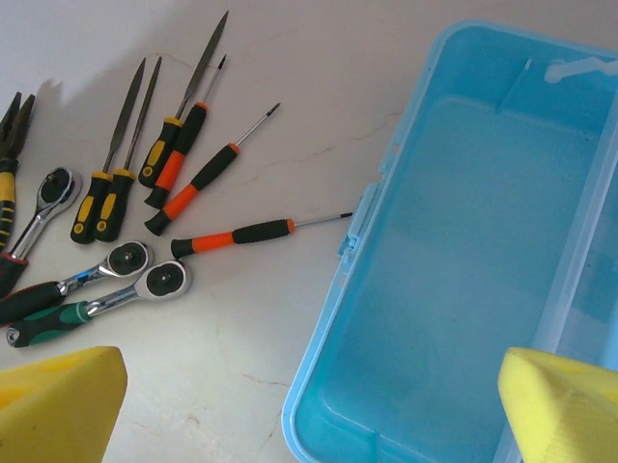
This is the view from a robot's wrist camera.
> How far apart, point to point, are the point at (416, 198) and the open blue case seen at (483, 241), in cm? Roughly is fine.
Looks like 5 cm.
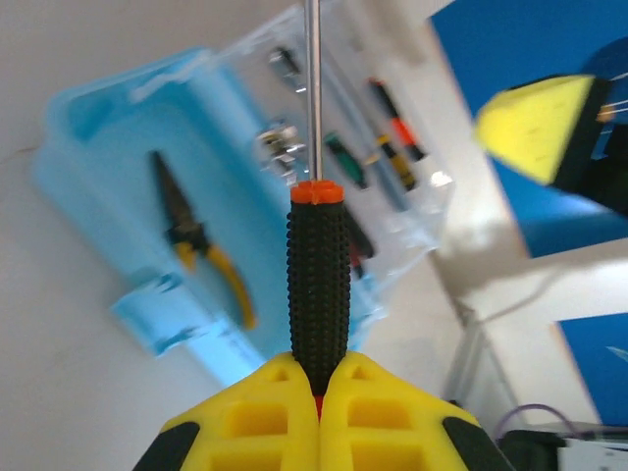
> How far apart, point to point, are the black-and-orange screwdriver seen at (317, 286) and the point at (244, 267), in cm? Roughly is fine.
Looks like 27 cm.
